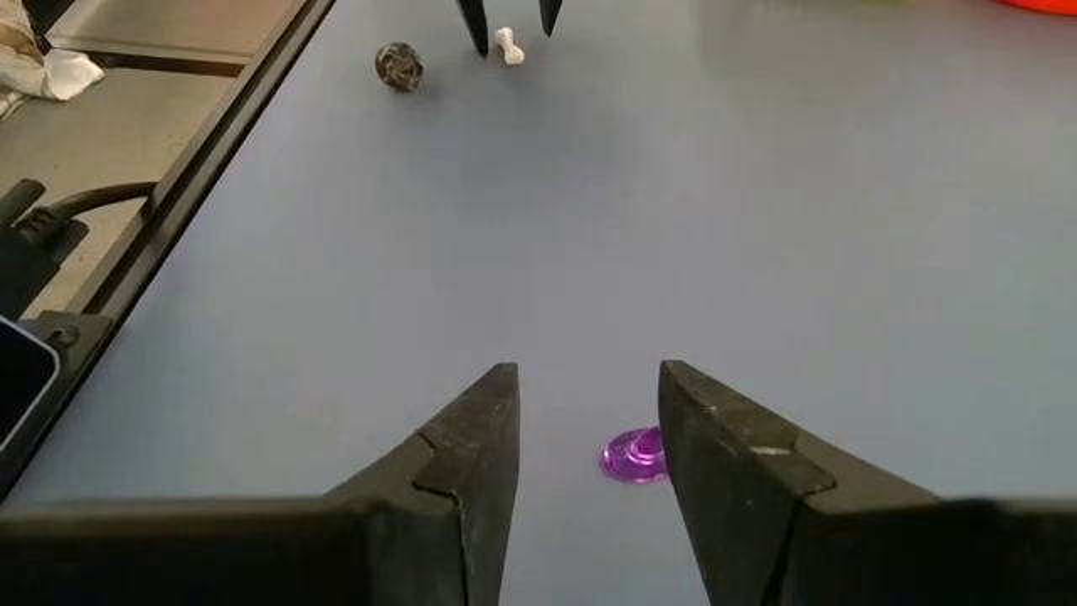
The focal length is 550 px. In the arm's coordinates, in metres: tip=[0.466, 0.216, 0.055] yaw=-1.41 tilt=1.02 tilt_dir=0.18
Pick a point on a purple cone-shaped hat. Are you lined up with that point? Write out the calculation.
Purple cone-shaped hat: pixel (636, 455)
Going straight down, the gripper lands at: (580, 478)
Error right in the image ≈ 0.015 m
Error up in the image ≈ 0.006 m
Image right, in the arm's axes = (cos(yaw), sin(yaw)) = (cos(-1.41), sin(-1.41)) = (0.160, -0.987)
Image up, in the arm's axes = (-sin(yaw), cos(yaw)) = (0.987, 0.160)
Move = error right · image right + error up · image up = 0.015 · (0.160, -0.987) + 0.006 · (0.987, 0.160) = (0.008, -0.014) m
Goal = tip + move = (0.466, 0.216) + (0.008, -0.014) = (0.474, 0.202) m
Distance to move = √(0.008² + (-0.014)²) = 0.016 m
Lined up (within 0.02 m)? 0.016 < 0.02, so yes
